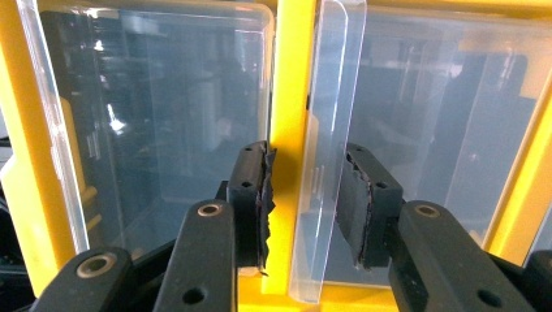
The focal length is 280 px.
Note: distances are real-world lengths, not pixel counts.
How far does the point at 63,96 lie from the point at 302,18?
84mm

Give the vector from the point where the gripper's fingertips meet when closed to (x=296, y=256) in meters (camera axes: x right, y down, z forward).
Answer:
(-0.001, 0.034, 0.003)

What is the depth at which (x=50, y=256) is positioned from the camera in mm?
113

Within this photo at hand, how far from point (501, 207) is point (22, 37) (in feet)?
0.56

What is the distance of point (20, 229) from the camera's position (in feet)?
0.36

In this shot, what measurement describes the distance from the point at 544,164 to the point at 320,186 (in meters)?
0.08

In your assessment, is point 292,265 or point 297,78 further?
point 292,265

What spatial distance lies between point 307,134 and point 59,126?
0.289 ft

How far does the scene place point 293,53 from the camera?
9.2 centimetres

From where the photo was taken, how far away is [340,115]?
9.3cm

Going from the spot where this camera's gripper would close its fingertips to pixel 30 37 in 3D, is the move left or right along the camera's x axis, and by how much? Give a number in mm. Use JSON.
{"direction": "left", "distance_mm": 87}

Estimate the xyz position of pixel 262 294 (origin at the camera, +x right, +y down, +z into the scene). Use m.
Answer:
(-0.005, 0.054, 0.110)

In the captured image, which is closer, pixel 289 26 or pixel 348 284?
pixel 289 26

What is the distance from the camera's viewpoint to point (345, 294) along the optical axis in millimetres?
112

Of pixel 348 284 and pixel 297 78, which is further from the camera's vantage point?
pixel 348 284

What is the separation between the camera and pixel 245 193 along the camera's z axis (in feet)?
0.23

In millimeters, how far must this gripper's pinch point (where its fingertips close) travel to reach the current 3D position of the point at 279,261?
37

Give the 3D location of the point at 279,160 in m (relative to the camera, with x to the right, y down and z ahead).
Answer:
(0.001, 0.001, 0.093)

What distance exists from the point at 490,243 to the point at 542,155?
0.04 meters

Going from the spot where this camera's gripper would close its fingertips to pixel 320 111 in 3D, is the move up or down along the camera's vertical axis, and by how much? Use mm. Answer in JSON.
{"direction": "up", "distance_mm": 23}

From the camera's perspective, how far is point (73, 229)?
0.11 metres

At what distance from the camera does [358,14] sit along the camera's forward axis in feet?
0.27

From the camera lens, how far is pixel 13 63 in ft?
0.29

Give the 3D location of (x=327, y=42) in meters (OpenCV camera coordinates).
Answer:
(0.016, -0.036, 0.088)

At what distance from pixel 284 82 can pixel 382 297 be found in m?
0.09
